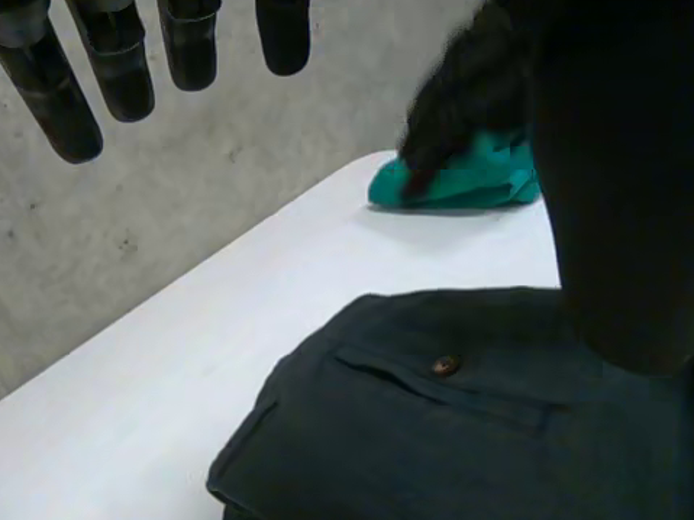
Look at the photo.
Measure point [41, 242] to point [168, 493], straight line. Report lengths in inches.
Estimated: 15.5 in.

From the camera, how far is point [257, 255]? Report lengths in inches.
Looks like 28.0 in.

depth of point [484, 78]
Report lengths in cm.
That's 21.8 cm.

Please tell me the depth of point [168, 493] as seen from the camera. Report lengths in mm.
Close to 361 mm.

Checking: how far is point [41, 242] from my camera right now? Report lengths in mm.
That's 625 mm.

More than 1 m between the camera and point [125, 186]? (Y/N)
N

